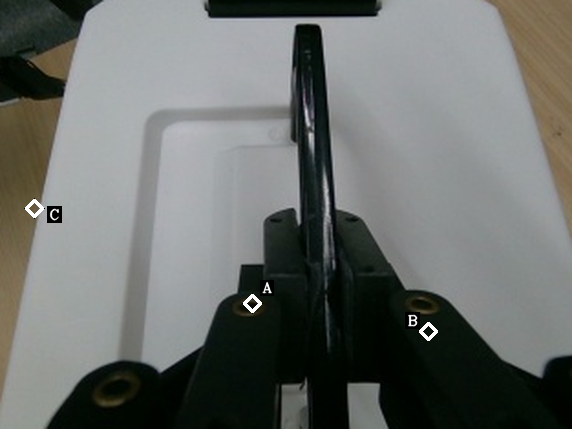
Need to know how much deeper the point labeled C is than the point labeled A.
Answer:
roughly 25.0 centimeters
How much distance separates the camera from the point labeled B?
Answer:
roughly 6.2 centimeters
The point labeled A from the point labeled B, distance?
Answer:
roughly 2.9 centimeters
